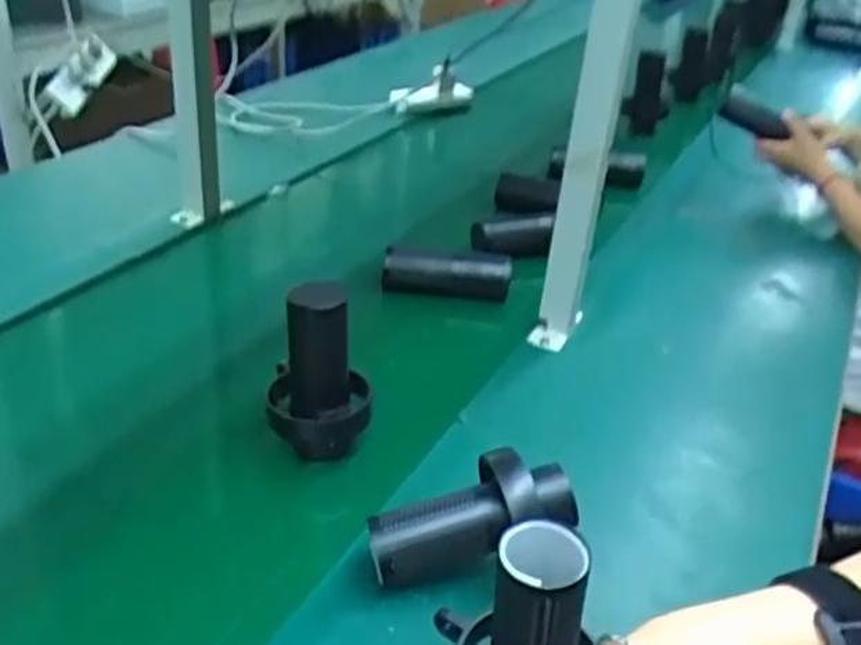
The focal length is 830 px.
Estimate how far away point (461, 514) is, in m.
0.628
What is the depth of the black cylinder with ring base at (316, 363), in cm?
75.5
